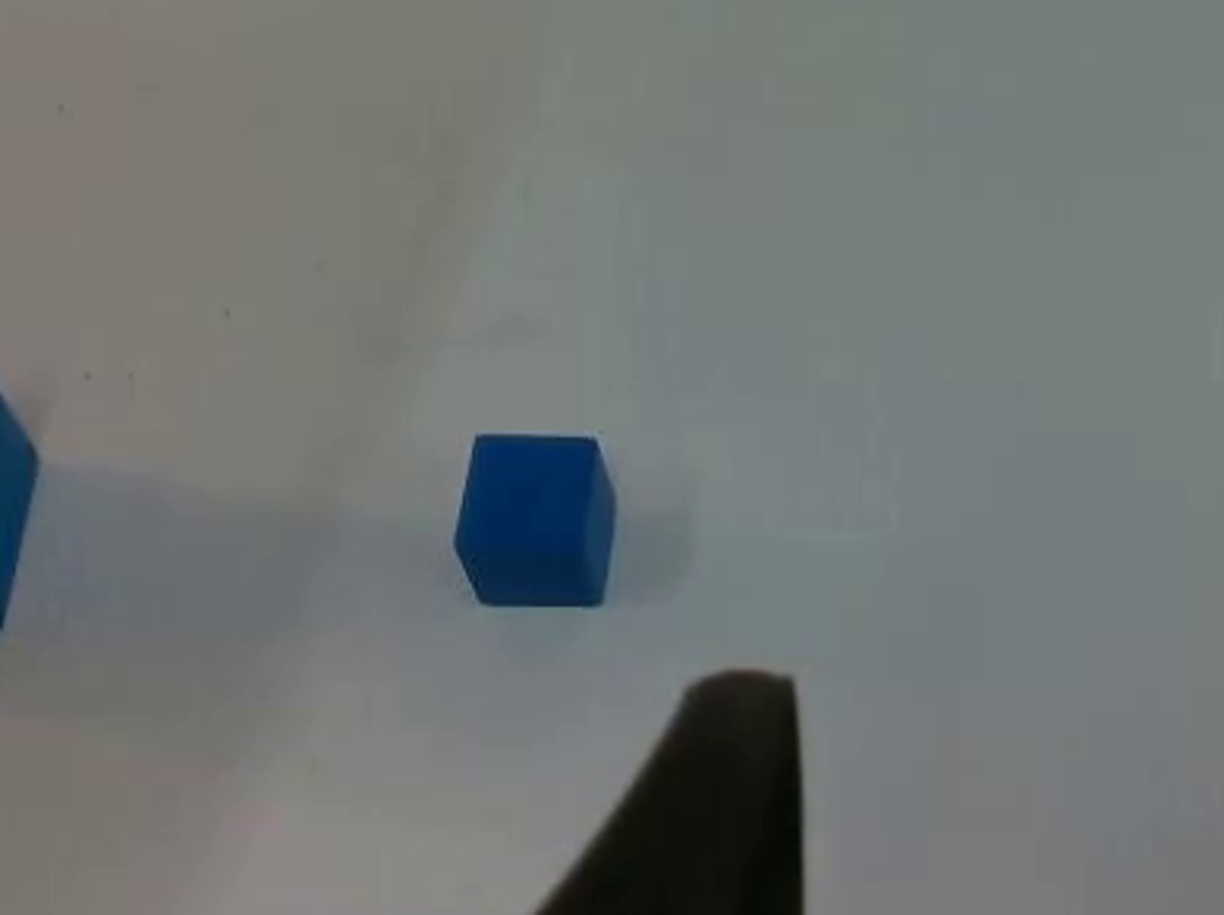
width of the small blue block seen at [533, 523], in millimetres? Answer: About 32 millimetres.
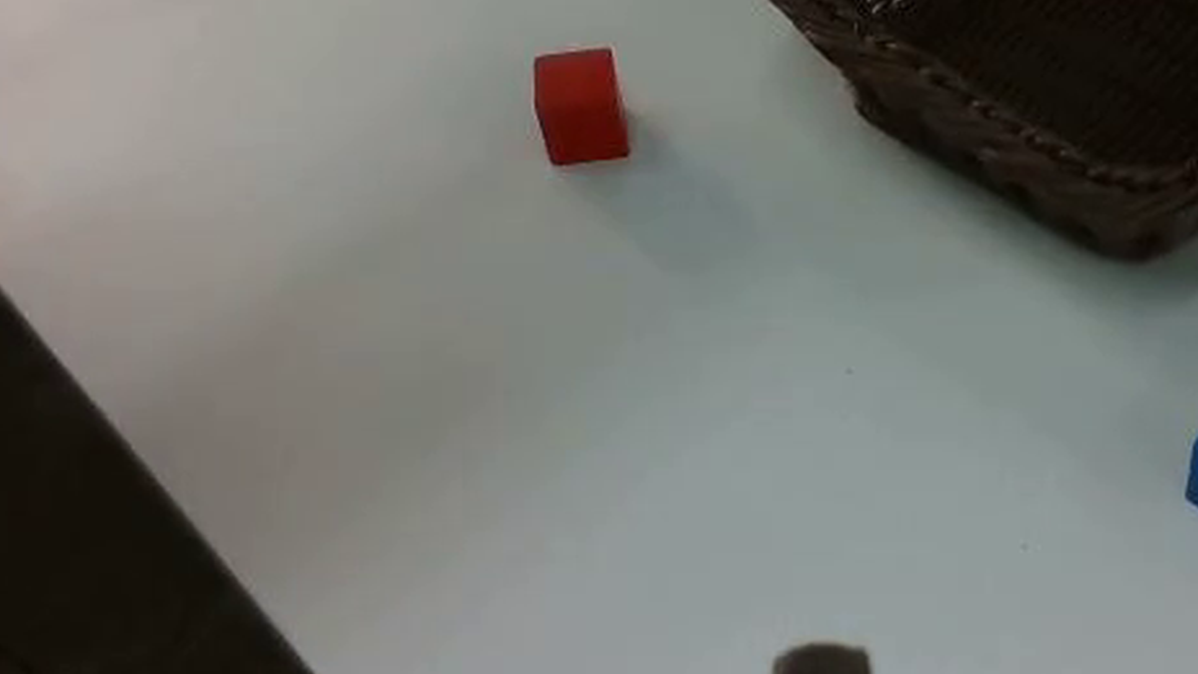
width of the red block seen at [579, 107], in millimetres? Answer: About 31 millimetres.
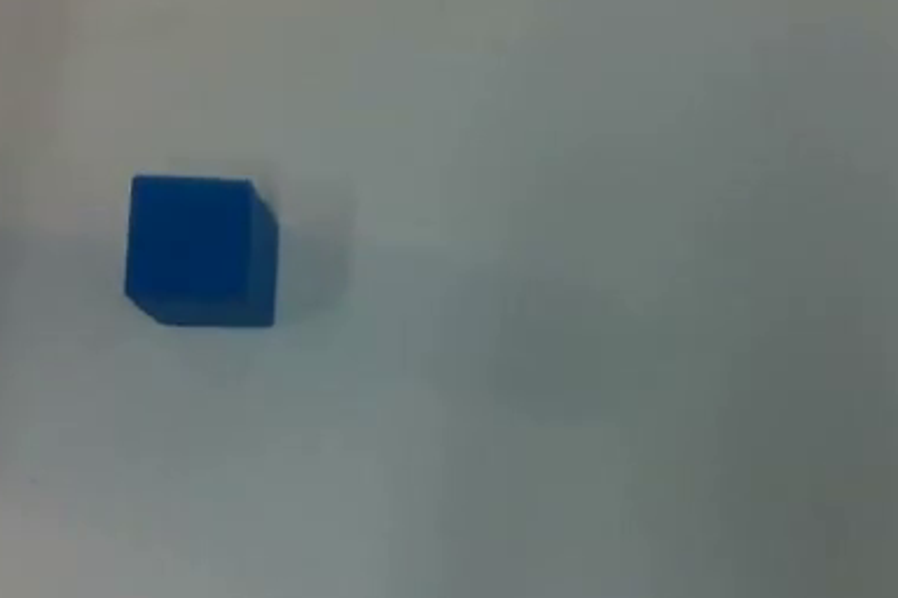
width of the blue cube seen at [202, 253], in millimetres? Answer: About 41 millimetres.
